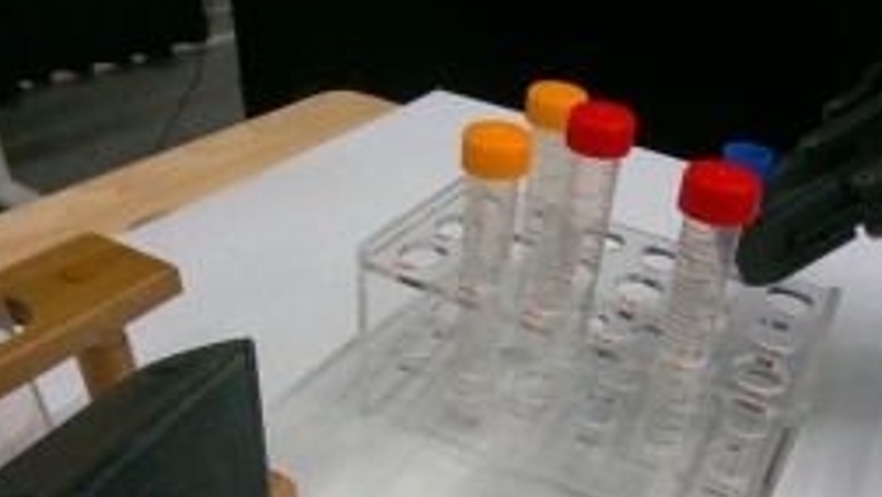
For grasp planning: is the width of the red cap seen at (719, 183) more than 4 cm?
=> No
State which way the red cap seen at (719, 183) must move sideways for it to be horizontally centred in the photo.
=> Left
